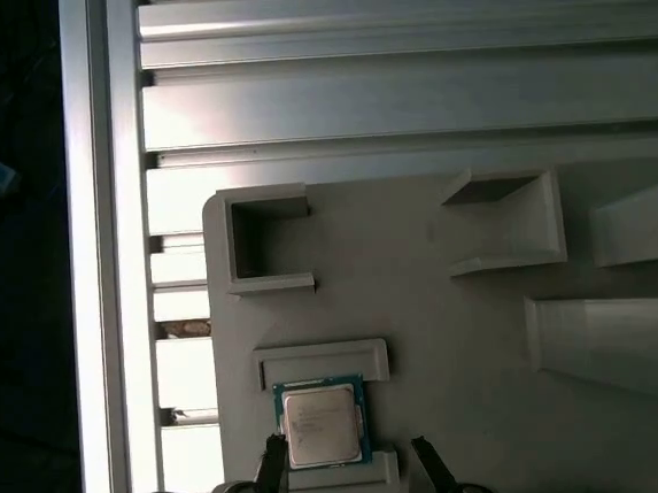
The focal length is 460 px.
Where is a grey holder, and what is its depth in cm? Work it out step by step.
Location: (527, 235)
Edges: (497, 173), (508, 267)
Size in pixels = √((508 − 497)² + (267 − 173)²) = 95 px
Physical size ≈ 3.5 cm
Depth = focal length × physical size ÷ size in pixels = 460 × 3.5 ÷ 95 = 16.9 cm
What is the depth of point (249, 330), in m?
0.20
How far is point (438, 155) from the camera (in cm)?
21.4
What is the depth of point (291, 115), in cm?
21.5
